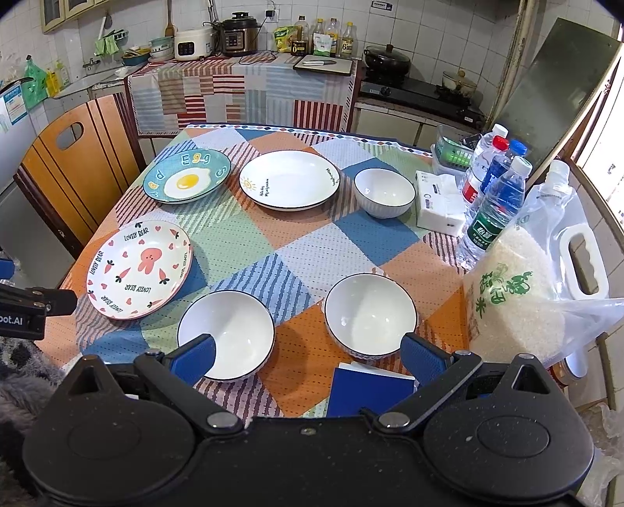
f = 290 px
- Next: the bear plate near 140,269 or the white plate near 289,180, which is closer to the camera?
= bear plate
- Work out whether the teal egg plate near 187,181 or pixel 454,261 is the more distant one.
= teal egg plate near 187,181
- Need depth of the tissue pack near 441,205 from the camera. (Unit: mm) Leave out the unit.
= 505
- Is the separation between the blue booklet near 371,390 and the camera under 600 mm? Yes or no?
= yes
- Need depth of pixel 117,189 from the camera. (Unit: mm) Leave out the unit.
= 722
- What depth would a depth sensor at the camera report for pixel 317,59? (Unit: mm) Leave out the unit.
= 1238
- Pixel 321,84 is further than pixel 97,215 by how much? (Unit: mm) Leave out the unit.
= 538
